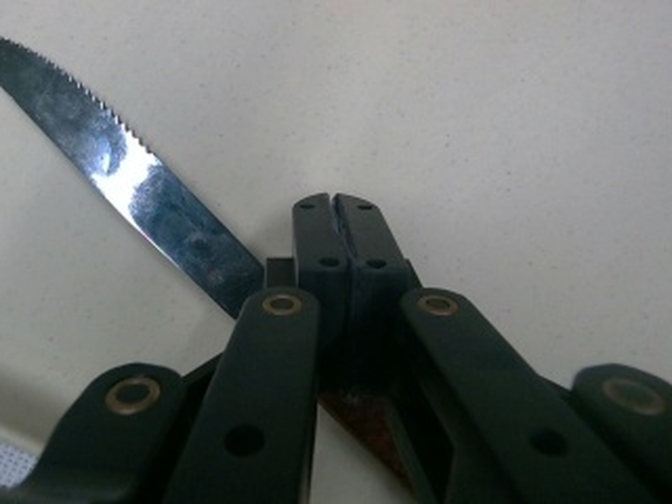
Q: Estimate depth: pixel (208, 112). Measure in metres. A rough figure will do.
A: about 0.11 metres
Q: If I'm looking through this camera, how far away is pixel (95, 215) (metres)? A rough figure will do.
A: about 0.10 metres
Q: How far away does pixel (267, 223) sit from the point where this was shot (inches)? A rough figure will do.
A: about 4 inches
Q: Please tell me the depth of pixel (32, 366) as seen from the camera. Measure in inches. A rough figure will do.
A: about 4 inches
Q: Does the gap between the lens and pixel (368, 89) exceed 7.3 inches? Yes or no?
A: no
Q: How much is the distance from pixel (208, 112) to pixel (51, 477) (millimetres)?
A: about 88 millimetres
